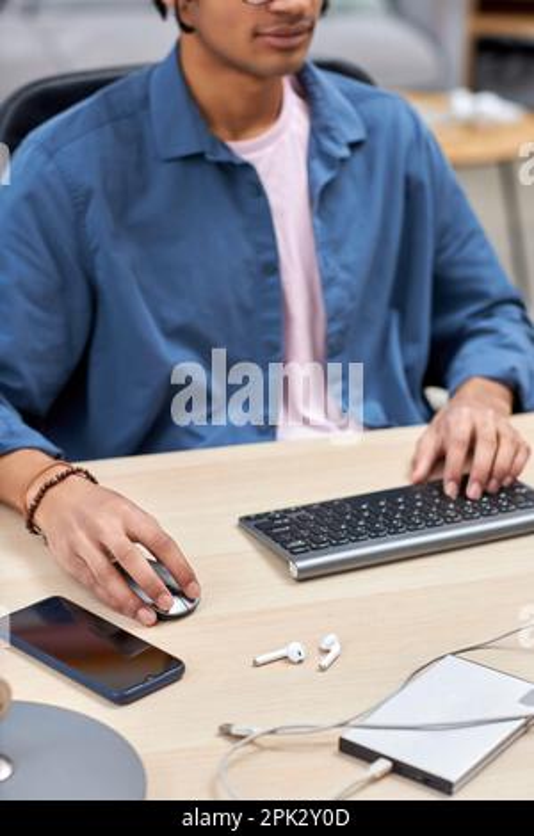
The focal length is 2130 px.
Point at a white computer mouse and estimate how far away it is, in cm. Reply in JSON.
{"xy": [171, 586], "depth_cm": 181.0}
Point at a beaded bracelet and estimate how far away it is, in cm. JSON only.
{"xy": [48, 488], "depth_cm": 194.4}
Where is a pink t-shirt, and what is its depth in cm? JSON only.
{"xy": [296, 267], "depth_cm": 238.4}
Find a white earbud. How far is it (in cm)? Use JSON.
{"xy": [283, 653], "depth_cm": 173.2}
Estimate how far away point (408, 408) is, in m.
2.46
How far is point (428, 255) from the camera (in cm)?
244.5
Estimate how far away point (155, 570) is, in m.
1.82
